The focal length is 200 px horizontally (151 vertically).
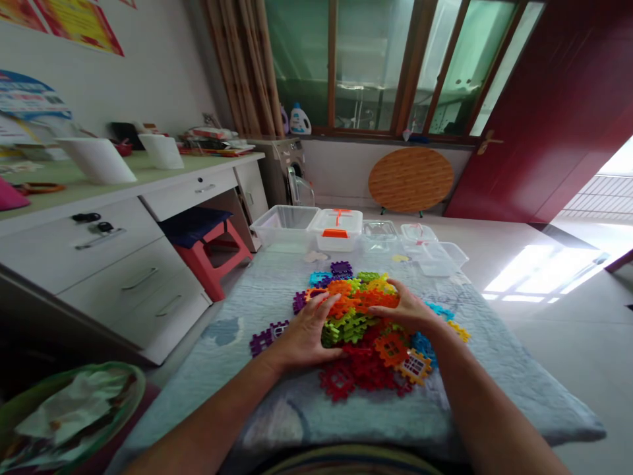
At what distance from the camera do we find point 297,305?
0.453 m

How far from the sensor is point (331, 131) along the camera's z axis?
1933mm

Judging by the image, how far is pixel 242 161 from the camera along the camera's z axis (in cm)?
114.6

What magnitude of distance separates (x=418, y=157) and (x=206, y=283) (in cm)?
201.0

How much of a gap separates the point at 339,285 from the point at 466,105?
2.388m

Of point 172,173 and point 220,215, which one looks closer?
point 172,173

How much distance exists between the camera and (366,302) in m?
0.392

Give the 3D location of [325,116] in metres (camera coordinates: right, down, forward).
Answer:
(0.090, -1.431, 1.800)

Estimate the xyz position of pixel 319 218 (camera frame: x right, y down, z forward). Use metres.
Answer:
(0.015, -0.080, 0.654)

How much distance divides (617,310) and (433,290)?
1.714 meters

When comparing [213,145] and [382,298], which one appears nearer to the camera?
[382,298]

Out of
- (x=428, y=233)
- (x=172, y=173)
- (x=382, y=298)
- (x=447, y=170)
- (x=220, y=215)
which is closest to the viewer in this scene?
(x=382, y=298)

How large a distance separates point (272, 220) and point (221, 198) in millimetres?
543

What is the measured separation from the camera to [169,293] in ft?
2.718

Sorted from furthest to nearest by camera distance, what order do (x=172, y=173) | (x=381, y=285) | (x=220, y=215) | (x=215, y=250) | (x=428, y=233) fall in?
(x=215, y=250), (x=220, y=215), (x=172, y=173), (x=428, y=233), (x=381, y=285)

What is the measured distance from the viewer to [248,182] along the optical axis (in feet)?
4.076

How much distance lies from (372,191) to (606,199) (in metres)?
3.312

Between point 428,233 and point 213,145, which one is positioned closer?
point 428,233

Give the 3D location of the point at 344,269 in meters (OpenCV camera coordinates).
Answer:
(0.082, 0.117, 0.558)

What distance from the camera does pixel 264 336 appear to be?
40.3 cm

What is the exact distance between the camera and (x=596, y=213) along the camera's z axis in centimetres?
230.9

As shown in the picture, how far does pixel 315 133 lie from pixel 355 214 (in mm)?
1702

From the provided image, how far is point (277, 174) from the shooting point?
1.485 metres
